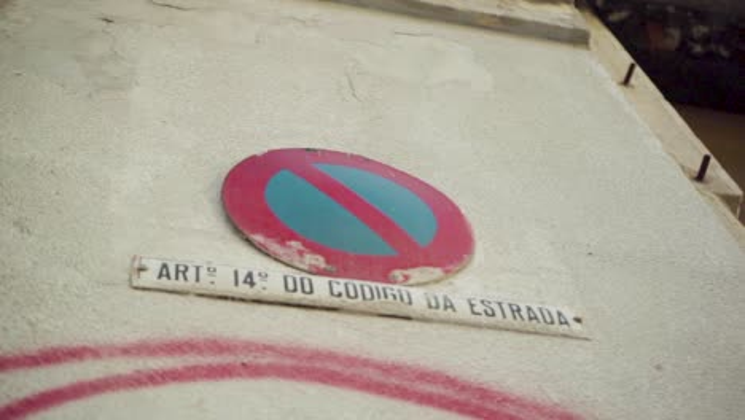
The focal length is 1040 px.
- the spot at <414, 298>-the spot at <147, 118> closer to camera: The spot at <414, 298>
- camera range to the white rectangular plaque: 1.98 metres
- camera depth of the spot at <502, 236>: 2.27 metres
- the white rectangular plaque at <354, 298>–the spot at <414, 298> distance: 0.12 metres
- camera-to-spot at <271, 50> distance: 2.84 metres
